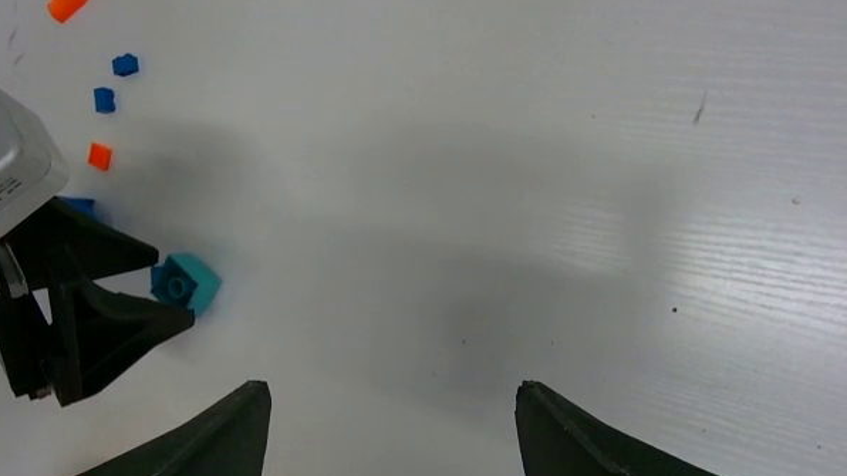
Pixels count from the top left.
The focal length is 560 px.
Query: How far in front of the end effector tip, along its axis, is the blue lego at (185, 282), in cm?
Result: 16.5 cm ahead.
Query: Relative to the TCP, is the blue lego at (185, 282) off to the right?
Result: No
